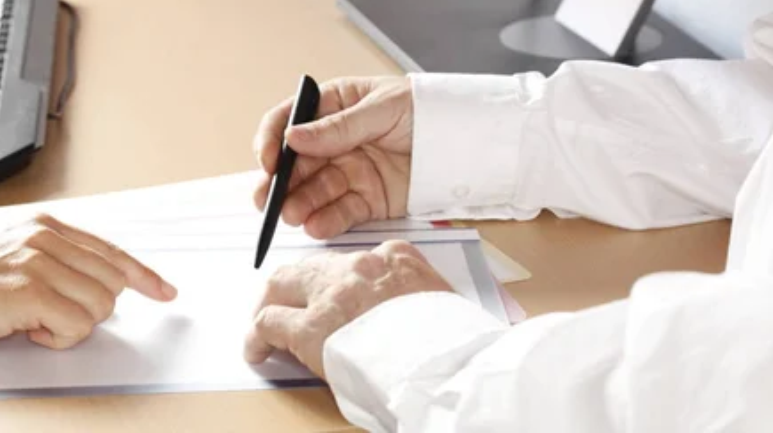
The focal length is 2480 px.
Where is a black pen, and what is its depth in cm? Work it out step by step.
Location: (286, 164)
Opposite edges: (256, 267), (310, 78)
Span in the image = √((310 − 256)² + (267 − 78)²) = 197 px
Actual span ≈ 13.3 cm
Depth = focal length × actual span ÷ span in the image = 2480 × 13.3 ÷ 197 = 167.4 cm
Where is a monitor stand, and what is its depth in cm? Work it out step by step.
Location: (519, 25)
Opposite edges: (338, 4), (715, 57)
Span in the image = √((715 − 338)² + (57 − 4)²) = 381 px
Actual span ≈ 29.7 cm
Depth = focal length × actual span ÷ span in the image = 2480 × 29.7 ÷ 381 = 193.3 cm
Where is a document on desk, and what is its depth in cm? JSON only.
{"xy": [185, 323], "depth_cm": 151.6}
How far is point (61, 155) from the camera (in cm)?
176.0
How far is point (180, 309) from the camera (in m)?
1.531
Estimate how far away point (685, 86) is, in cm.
169.9
